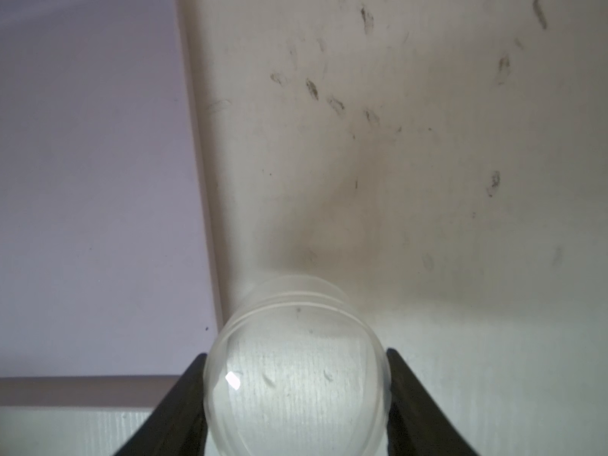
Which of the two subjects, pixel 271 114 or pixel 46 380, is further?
pixel 46 380

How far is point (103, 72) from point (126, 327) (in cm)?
13.4

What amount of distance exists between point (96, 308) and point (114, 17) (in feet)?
0.50

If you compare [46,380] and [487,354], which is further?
[46,380]

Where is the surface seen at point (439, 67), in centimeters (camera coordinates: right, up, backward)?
(6.2, 6.9, -12.0)

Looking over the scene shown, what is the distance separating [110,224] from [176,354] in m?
0.08

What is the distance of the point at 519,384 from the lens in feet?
0.42

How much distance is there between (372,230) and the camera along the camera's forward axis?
0.13 metres

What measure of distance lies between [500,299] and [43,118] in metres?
0.26

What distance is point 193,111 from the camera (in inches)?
5.16

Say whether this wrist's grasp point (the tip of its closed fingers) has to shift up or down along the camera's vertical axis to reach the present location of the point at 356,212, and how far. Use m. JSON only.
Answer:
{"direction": "up", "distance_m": 0.056}

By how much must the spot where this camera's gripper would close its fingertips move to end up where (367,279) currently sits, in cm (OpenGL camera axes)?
(3.7, 2.5, -3.5)

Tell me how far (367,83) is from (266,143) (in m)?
0.06

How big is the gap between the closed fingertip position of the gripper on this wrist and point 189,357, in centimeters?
7.4

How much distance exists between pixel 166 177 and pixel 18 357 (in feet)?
0.49

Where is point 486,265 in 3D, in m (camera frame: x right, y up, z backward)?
(0.084, -0.016, -0.124)

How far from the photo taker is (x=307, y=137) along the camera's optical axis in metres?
0.13

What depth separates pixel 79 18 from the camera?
0.435 feet

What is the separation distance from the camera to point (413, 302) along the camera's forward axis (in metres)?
0.13

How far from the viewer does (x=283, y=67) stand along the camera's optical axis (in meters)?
0.13

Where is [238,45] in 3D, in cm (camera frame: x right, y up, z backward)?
(-3.4, 8.8, -12.8)

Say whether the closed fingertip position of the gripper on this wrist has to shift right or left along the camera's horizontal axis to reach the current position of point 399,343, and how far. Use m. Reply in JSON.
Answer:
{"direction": "right", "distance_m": 0.053}

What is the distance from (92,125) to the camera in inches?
5.32

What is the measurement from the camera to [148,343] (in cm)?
14.0

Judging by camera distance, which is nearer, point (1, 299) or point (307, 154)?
point (307, 154)
